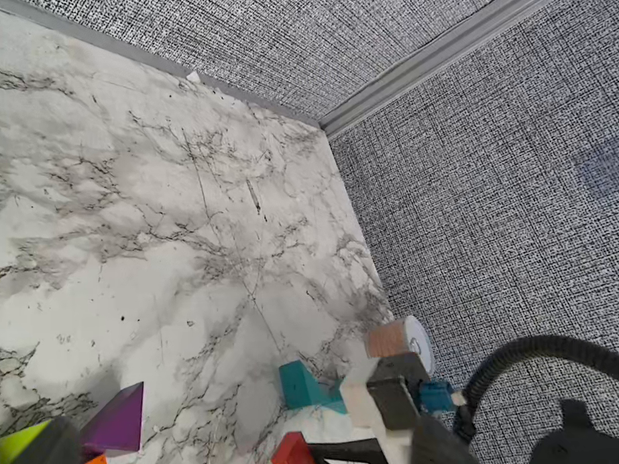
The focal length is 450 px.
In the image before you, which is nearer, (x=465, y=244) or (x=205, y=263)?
(x=205, y=263)

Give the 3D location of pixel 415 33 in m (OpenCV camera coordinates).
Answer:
(0.162, -0.293, 0.719)

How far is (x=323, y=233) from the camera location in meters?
0.675

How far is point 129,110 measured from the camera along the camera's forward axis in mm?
424

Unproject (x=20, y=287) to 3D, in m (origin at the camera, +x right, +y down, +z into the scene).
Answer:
(-0.195, 0.037, 0.281)

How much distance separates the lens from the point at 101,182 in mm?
365

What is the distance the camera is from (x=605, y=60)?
26.79 inches

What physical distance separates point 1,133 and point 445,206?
25.53 inches

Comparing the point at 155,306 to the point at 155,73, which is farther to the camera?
the point at 155,73

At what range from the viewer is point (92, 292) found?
0.327 metres

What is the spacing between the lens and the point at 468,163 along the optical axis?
29.85 inches

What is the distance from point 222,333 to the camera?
43.2cm

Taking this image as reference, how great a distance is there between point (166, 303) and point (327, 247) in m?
0.320

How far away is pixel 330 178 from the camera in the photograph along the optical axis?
2.484 feet

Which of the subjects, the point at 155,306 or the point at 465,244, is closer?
the point at 155,306

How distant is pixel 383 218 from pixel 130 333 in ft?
1.797

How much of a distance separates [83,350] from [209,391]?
12.4cm

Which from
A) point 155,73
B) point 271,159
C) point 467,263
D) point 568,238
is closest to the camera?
point 155,73

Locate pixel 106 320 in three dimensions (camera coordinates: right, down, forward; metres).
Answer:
(-0.155, 0.063, 0.331)

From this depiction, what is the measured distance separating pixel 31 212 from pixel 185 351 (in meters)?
0.168

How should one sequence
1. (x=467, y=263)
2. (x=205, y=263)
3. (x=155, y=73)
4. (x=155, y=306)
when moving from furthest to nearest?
1. (x=467, y=263)
2. (x=155, y=73)
3. (x=205, y=263)
4. (x=155, y=306)

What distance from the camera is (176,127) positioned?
0.476m

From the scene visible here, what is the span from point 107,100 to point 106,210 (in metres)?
0.112
